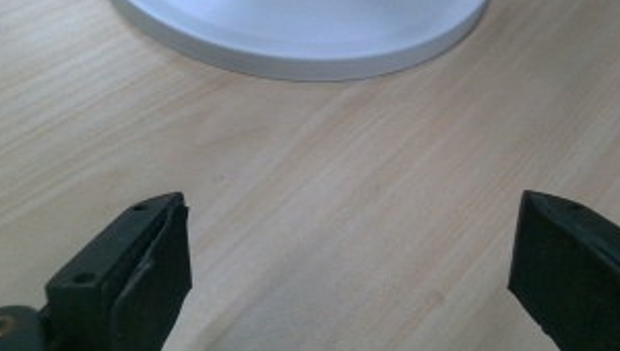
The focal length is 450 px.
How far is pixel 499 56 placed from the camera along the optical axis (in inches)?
8.29

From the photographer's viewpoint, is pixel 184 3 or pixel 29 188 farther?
pixel 184 3

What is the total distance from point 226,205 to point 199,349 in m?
0.05

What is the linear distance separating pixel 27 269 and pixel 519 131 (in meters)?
0.19

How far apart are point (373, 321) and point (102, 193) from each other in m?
0.10

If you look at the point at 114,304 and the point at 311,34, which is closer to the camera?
the point at 114,304

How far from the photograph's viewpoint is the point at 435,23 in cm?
20.3

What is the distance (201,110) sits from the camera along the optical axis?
0.584 feet

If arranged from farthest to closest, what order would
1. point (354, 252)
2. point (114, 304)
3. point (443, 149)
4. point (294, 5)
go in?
point (294, 5), point (443, 149), point (354, 252), point (114, 304)

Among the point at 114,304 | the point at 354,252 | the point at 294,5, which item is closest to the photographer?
the point at 114,304

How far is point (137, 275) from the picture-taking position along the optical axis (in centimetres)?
7.2

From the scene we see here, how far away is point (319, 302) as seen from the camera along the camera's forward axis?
142mm

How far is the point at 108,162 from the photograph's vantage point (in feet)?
0.53

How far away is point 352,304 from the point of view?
14.3 centimetres

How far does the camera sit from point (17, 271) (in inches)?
5.46

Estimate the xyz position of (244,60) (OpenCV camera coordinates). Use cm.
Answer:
(-2.7, -4.7, 18.6)

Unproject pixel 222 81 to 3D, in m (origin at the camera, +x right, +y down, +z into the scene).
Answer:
(-0.036, -0.039, 0.187)

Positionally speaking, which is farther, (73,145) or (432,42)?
(432,42)

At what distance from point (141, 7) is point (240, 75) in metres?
0.05

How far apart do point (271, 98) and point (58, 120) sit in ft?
0.27

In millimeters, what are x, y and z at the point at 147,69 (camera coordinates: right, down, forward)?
(-67, -44, 187)

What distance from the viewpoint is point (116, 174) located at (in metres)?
0.16

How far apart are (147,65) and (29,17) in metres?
0.06
